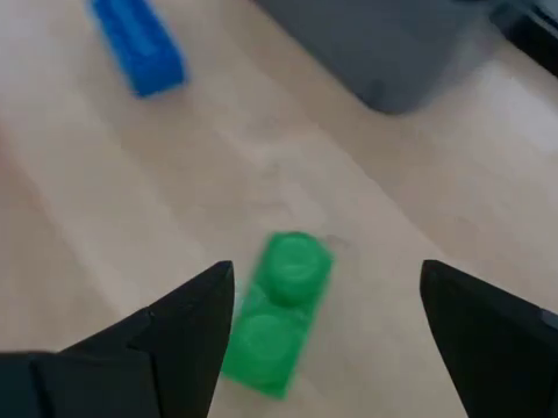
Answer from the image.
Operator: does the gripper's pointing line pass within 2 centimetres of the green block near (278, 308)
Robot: No.
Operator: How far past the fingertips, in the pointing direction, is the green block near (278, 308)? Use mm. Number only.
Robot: 27
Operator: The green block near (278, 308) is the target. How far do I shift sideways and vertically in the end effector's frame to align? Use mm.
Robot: 15 to the left; 30 down
